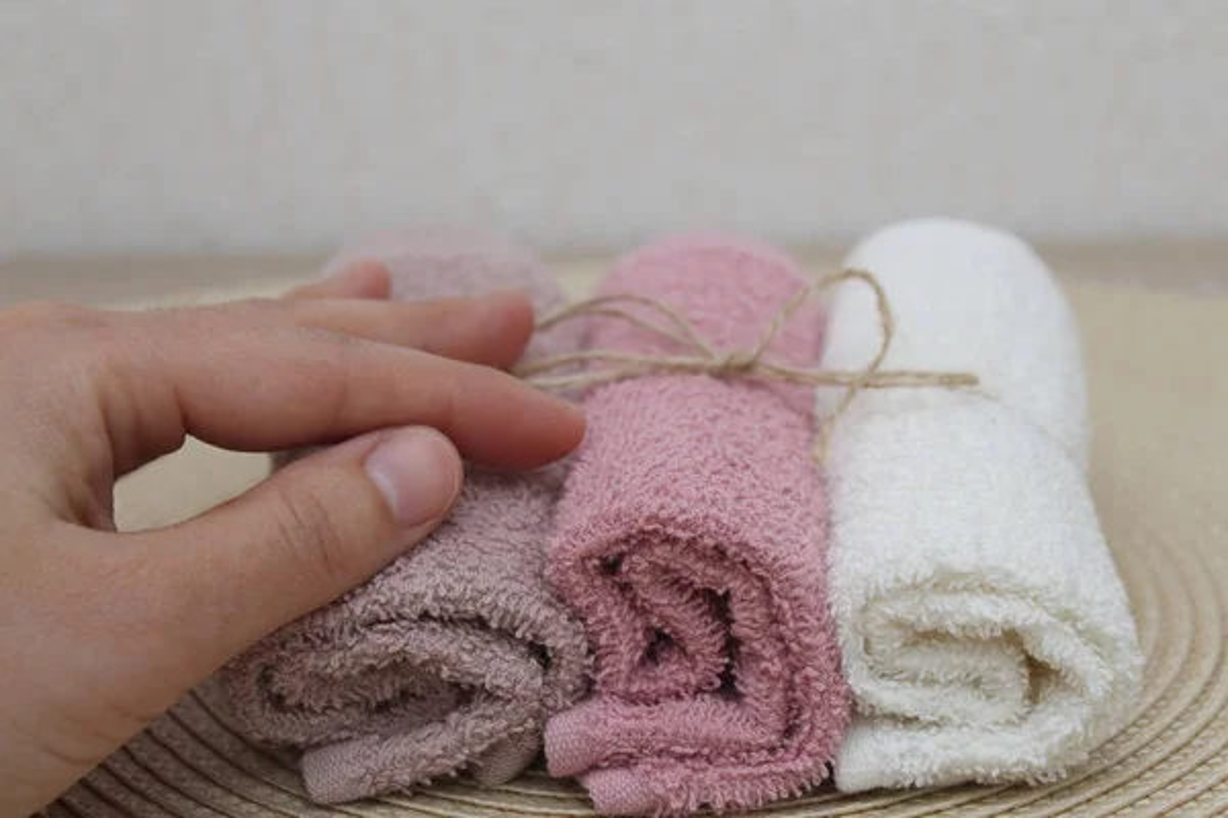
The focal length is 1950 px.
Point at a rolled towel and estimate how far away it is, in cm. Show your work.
Position in the image: (971, 526)
Endpoints: (946, 223), (987, 780)
Size in pixels = sqrt((987 - 946)^2 + (780 - 223)^2) = 559 px
Real size: about 9.5 cm
Depth = focal length * real size / size in pixels = 1950 * 9.5 / 559 = 33.1 cm
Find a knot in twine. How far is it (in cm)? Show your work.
Position in the image: (729, 360)
Endpoints: (516, 369), (979, 381)
Size in pixels = sqrt((979 - 516)^2 + (381 - 369)^2) = 463 px
Real size: about 9.2 cm
Depth = focal length * real size / size in pixels = 1950 * 9.2 / 463 = 38.7 cm
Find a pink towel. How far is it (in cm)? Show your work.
Position in the image: (430, 606)
Endpoints: (385, 790), (512, 246)
Size in pixels = sqrt((512 - 385)^2 + (790 - 246)^2) = 559 px
Real size: about 9.7 cm
Depth = focal length * real size / size in pixels = 1950 * 9.7 / 559 = 33.8 cm
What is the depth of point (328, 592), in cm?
32.2
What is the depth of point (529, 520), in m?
0.357
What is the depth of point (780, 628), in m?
0.329
